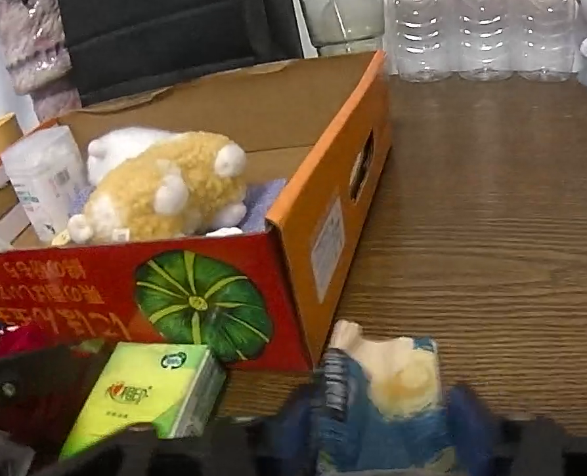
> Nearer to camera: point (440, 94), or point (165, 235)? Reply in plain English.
The nearer one is point (165, 235).
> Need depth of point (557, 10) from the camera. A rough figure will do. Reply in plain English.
Around 0.39 m.
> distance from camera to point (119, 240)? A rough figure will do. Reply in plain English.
That's 0.23 m.
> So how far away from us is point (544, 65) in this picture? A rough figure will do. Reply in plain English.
It's 0.43 m away.
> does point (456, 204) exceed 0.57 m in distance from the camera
No
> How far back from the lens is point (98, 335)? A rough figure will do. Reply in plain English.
Roughly 0.22 m from the viewpoint.
